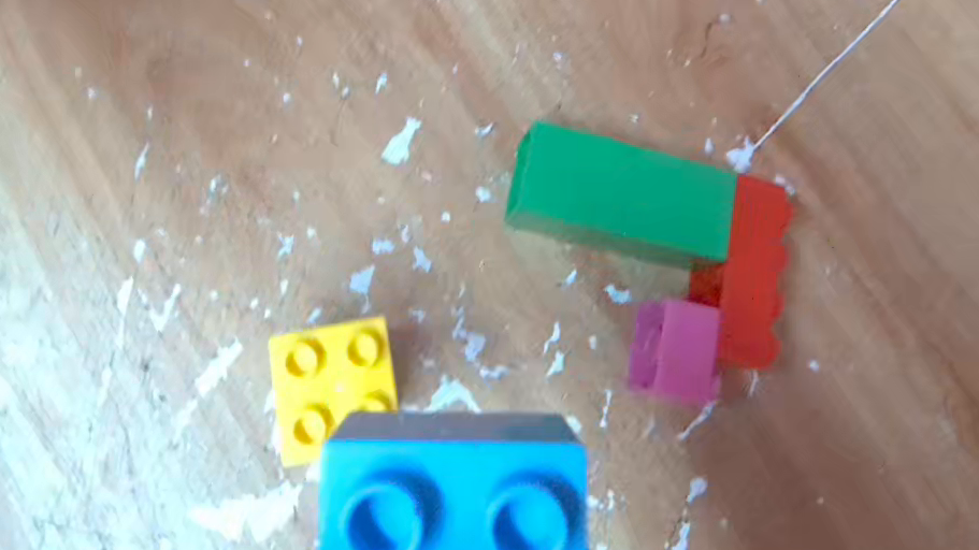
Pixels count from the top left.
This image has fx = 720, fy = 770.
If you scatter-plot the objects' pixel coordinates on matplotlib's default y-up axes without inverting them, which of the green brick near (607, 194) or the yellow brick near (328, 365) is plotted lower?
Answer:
The green brick.
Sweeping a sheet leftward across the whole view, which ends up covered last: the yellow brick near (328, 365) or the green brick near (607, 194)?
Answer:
The yellow brick.
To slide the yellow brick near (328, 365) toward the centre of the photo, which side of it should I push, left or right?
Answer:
Left.
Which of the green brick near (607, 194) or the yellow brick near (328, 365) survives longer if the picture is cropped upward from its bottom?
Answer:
The green brick.
